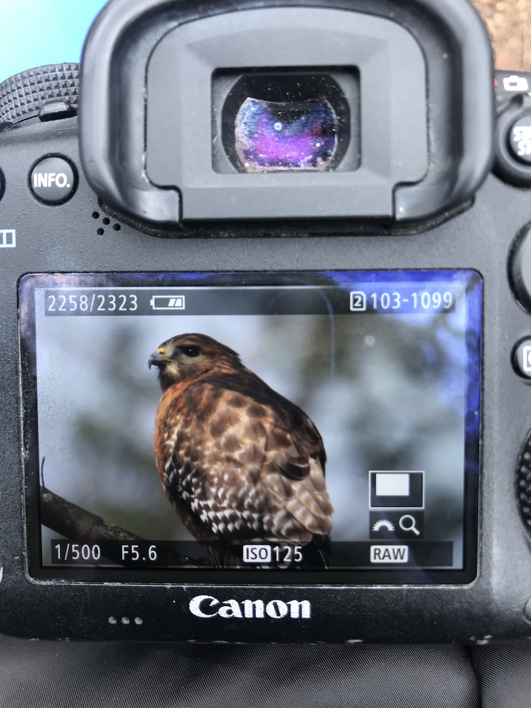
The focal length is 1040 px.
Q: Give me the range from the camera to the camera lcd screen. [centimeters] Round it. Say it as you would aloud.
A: fifteen centimetres
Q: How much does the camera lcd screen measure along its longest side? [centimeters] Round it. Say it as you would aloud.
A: seven centimetres
